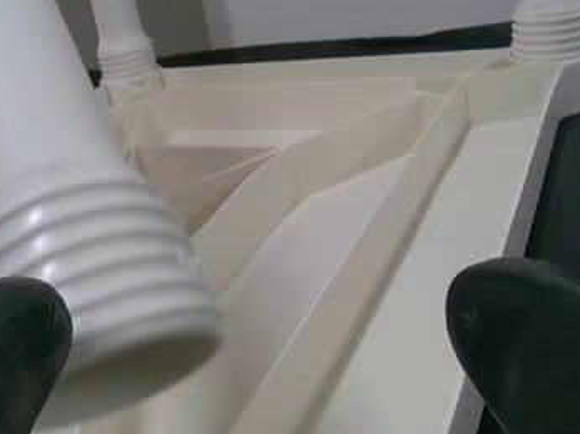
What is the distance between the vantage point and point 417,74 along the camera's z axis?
1.279 ft

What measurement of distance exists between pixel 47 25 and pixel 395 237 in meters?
0.166

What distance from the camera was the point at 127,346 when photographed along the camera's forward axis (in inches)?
4.00

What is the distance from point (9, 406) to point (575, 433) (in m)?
0.062

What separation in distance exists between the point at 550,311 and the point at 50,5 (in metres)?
0.121

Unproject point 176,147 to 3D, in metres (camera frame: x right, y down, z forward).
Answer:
(-0.073, -0.044, 0.426)

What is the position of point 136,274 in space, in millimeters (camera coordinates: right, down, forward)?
(-25, 9, 106)

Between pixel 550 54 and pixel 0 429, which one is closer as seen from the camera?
pixel 0 429

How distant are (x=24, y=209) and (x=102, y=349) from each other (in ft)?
0.092

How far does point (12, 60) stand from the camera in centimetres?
13.3

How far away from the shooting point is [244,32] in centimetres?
66.1

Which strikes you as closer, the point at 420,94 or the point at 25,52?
the point at 25,52

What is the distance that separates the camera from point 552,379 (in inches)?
3.17

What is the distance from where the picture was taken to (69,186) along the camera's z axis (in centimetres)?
11.1

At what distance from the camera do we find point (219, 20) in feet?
2.194

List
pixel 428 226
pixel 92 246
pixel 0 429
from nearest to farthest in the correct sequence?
pixel 0 429 → pixel 92 246 → pixel 428 226

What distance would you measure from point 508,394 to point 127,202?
6.5 centimetres

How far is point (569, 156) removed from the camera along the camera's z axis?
34.3 cm

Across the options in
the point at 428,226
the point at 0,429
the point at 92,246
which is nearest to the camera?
the point at 0,429

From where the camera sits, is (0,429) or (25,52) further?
(25,52)

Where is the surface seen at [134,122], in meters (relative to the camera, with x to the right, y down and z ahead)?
(-0.117, -0.071, 0.497)

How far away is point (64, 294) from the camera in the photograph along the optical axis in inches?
3.99

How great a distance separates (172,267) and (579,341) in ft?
0.199
